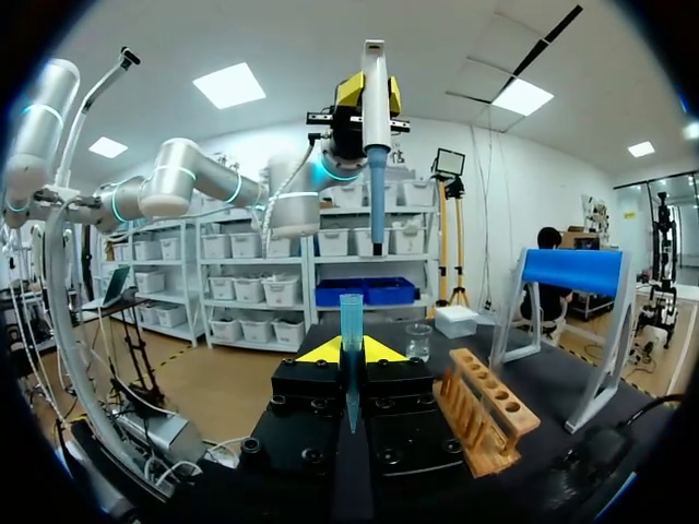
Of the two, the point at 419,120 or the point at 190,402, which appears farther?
the point at 419,120

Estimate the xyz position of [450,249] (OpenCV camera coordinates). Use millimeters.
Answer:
(1084, -63, 2438)

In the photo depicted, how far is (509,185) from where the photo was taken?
2.46 meters

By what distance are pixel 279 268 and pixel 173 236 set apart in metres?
1.66

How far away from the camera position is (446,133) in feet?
8.02

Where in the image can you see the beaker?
(417, 342)

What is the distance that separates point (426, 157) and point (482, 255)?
4.395ft

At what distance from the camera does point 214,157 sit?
244.8 centimetres

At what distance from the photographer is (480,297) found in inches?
96.95

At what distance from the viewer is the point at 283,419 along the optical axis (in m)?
0.06

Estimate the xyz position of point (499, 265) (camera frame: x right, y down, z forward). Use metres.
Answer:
(1.817, 0.135, 2.467)

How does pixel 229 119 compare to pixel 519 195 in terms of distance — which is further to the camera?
pixel 519 195

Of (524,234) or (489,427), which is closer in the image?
(489,427)

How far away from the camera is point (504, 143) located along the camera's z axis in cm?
245.6

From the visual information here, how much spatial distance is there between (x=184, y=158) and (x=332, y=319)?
6.552ft

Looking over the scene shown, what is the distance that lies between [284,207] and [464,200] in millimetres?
2550

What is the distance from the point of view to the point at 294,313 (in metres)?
2.30

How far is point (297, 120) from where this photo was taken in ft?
8.06
